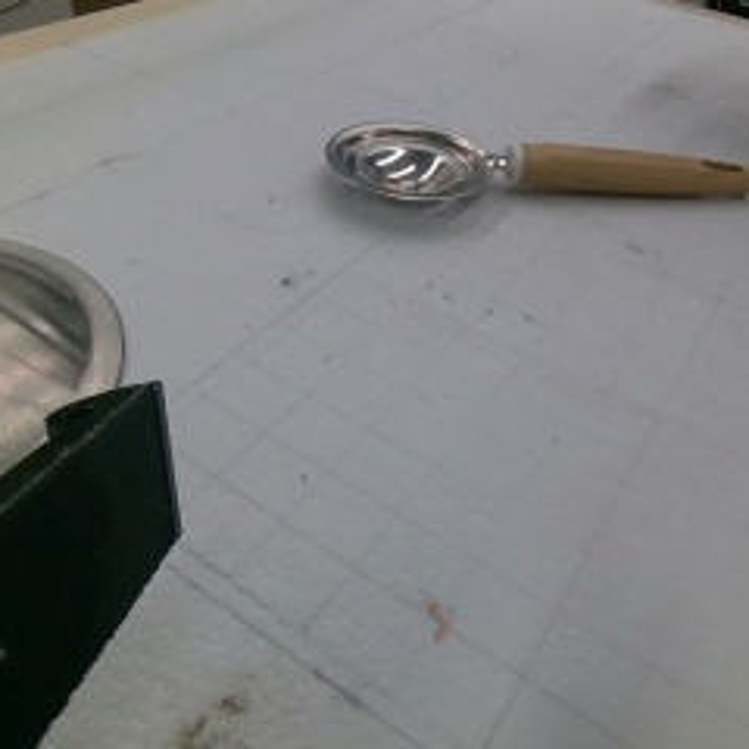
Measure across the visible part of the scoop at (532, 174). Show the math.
Actual size ≈ 20.2 cm
Endpoints: (328, 154), (745, 196)
Size in the image = sqrt((745 - 328)^2 + (196 - 154)^2) = 419 px
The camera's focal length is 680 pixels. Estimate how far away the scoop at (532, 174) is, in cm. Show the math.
Depth = focal length * actual size / size in the image = 680 * 20.2 / 419 = 32.8 cm
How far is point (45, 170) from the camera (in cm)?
28.8
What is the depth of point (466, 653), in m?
0.158
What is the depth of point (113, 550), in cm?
7.8
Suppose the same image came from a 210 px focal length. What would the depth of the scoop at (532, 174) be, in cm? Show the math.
Depth = focal length * actual size / size in the image = 210 * 20.2 / 419 = 10.1 cm
